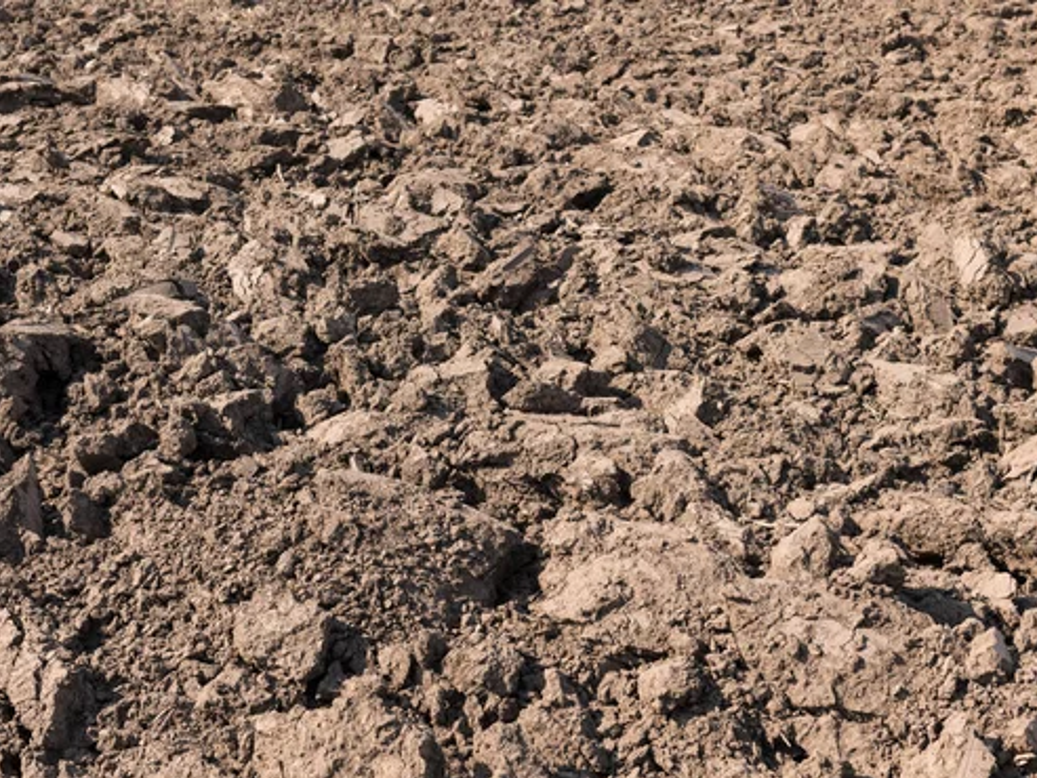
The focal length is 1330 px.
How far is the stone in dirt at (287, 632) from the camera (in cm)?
281.8
